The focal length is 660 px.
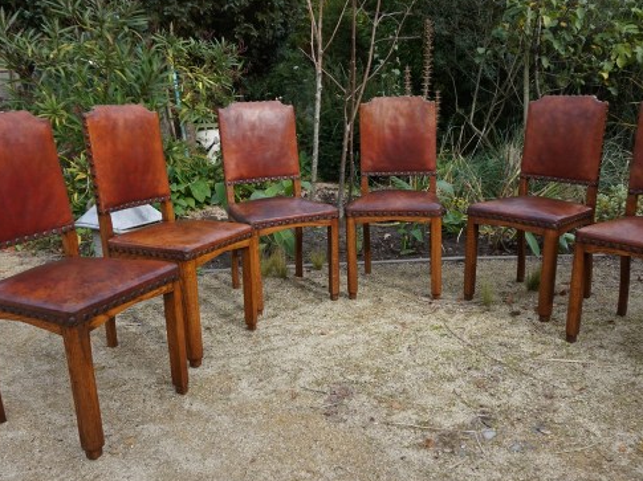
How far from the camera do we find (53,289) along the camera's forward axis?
210 cm

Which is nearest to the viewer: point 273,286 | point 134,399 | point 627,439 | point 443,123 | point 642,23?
point 627,439

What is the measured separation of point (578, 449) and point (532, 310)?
1248 mm

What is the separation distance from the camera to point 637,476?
192 cm

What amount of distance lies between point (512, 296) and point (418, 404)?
129cm

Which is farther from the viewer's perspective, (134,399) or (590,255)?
(590,255)

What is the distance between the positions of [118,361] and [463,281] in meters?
1.88

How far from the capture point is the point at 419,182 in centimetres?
485

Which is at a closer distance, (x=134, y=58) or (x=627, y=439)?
(x=627, y=439)

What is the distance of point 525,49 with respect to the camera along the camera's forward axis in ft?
15.9

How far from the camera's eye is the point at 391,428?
223 cm

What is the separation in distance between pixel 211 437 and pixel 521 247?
210 cm

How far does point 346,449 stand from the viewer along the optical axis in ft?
6.92

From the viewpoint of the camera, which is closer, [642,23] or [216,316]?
[216,316]

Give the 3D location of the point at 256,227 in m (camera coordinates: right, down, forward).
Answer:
(-0.30, -0.06, 3.12)

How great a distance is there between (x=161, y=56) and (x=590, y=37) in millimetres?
3282

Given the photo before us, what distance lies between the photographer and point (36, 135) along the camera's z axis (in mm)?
2387

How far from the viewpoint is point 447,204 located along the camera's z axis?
468 cm

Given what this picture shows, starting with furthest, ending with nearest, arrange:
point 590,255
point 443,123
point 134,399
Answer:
point 443,123 > point 590,255 > point 134,399

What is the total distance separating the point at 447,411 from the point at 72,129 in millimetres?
3269

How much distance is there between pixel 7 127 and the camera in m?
2.30

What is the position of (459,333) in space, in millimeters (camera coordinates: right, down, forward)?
(635, 427, 3003)

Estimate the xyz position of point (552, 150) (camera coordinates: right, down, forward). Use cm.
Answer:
(118, -46, 334)
